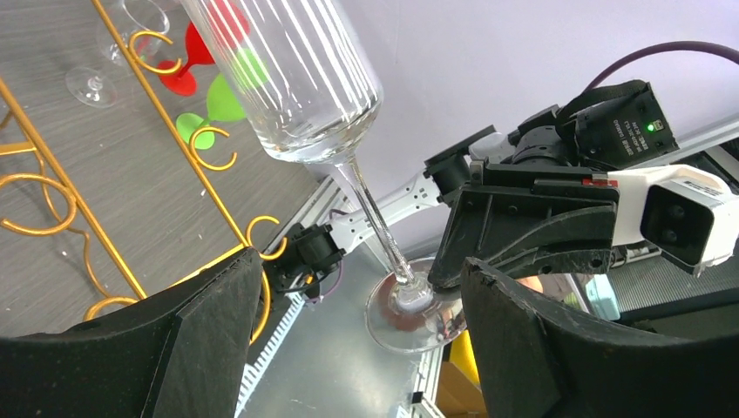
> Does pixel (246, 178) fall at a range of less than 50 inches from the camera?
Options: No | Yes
Yes
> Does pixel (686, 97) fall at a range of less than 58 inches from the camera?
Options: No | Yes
Yes
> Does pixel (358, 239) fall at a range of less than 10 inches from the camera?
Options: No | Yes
No
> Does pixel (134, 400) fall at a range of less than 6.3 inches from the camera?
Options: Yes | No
Yes
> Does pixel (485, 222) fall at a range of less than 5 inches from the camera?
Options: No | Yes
No
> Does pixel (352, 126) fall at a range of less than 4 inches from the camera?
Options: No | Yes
No
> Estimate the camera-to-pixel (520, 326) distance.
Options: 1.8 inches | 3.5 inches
3.5 inches
